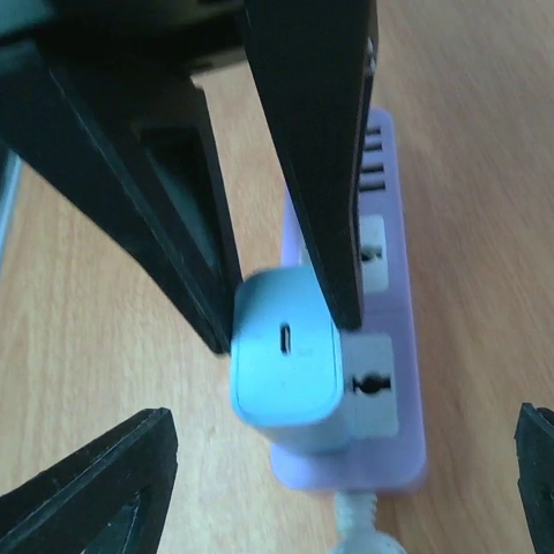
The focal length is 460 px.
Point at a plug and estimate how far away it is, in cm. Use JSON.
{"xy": [287, 383], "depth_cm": 10.8}
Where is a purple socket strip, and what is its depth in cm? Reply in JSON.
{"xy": [389, 464], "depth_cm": 13.5}
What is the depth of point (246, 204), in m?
0.234
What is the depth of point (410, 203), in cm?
21.6
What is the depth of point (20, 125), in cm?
8.1
